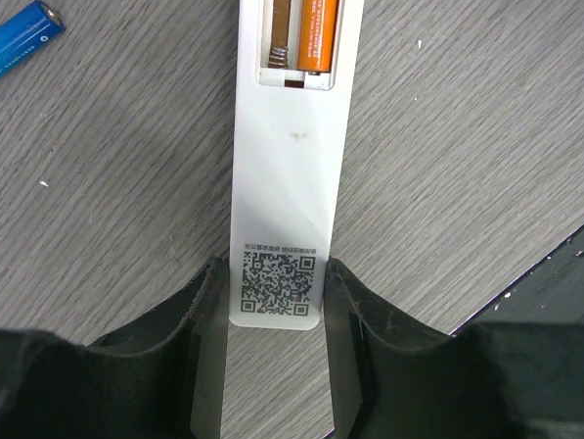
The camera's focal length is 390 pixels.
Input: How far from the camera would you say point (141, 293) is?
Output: About 15.7 centimetres.
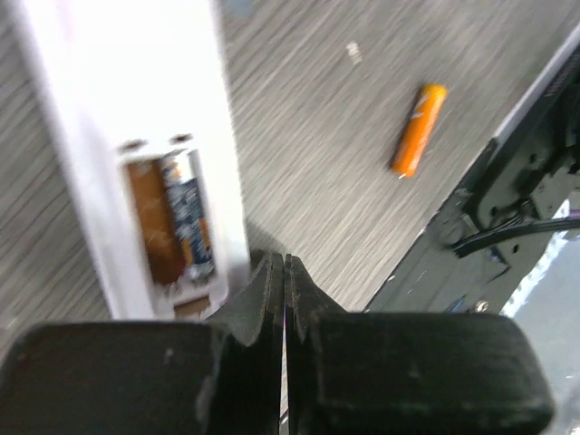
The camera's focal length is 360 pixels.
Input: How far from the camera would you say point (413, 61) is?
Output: About 16.2 centimetres.
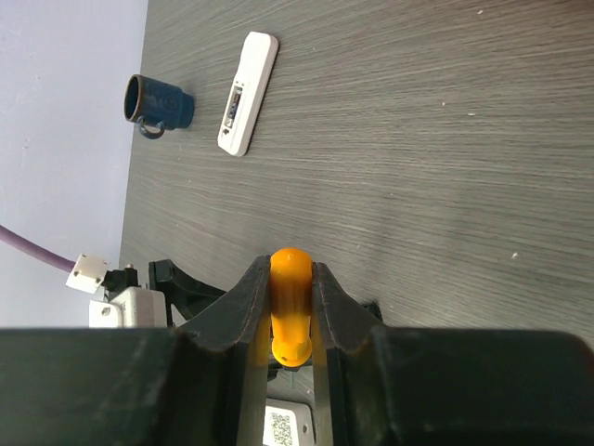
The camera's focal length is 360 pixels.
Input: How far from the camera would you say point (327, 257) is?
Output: About 31.5 centimetres.
